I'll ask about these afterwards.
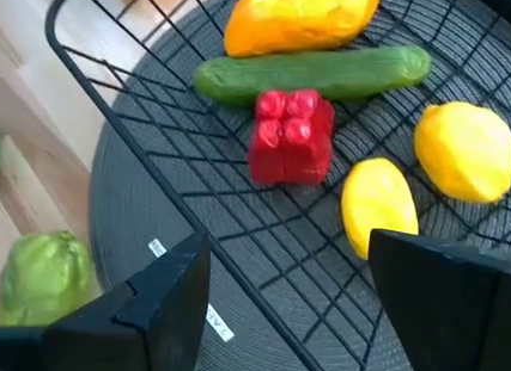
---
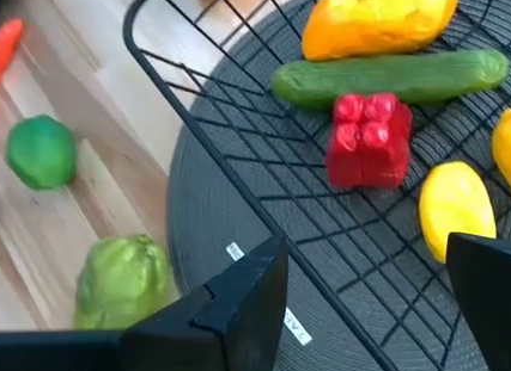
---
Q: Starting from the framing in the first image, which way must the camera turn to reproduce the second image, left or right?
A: left
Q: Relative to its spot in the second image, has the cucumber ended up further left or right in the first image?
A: left
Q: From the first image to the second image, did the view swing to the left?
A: yes
